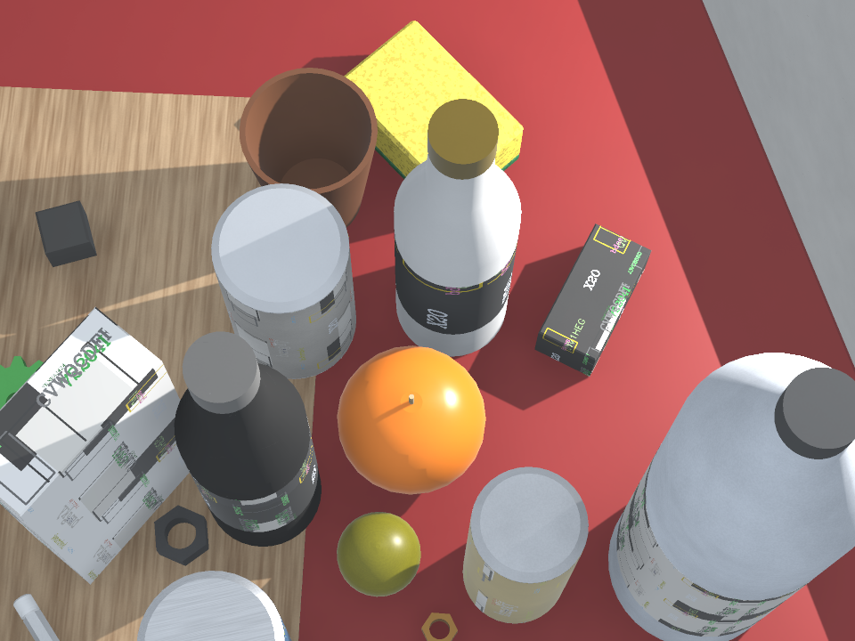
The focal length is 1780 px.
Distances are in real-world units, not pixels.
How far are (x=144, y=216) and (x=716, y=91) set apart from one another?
1.080 ft

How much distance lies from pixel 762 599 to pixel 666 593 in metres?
0.063

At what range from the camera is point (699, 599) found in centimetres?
78.9

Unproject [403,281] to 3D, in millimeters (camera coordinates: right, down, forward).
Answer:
(-12, -19, 885)

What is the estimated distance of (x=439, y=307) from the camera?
882mm

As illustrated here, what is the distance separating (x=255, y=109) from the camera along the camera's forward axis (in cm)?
91.0

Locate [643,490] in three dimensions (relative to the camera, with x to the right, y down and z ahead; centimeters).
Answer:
(9.6, 7.6, 79.0)

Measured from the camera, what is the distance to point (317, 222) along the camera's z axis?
85.1 centimetres

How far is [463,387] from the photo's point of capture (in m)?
0.892

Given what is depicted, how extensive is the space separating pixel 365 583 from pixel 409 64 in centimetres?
28.3

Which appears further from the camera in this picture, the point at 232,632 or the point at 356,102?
the point at 356,102

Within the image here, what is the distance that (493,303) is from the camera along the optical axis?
2.940 feet

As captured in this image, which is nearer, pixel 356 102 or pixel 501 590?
pixel 501 590

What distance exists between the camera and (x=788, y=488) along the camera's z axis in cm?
65.9

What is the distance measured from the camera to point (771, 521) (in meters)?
0.674

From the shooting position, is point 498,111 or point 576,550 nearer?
point 576,550

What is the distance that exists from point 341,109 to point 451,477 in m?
0.202
